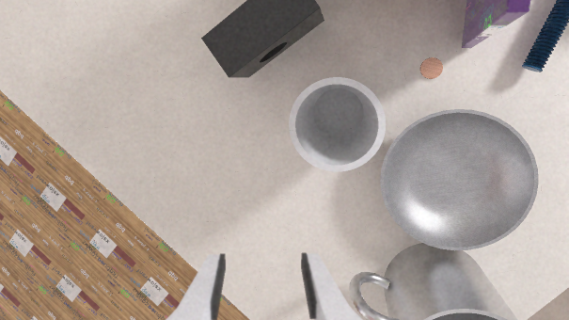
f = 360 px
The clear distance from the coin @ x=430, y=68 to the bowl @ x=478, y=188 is 37 mm.
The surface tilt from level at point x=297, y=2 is 0 degrees.
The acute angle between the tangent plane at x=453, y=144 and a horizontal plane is 1 degree.
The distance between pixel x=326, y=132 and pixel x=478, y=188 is 149 mm.
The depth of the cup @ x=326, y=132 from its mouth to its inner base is 93 mm.
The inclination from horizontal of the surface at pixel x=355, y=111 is 0 degrees.
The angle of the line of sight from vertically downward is 16 degrees.
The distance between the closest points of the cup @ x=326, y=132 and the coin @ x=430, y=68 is 55 mm.
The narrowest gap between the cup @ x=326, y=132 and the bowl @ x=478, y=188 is 22 mm.
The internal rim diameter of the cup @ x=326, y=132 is 60 mm.
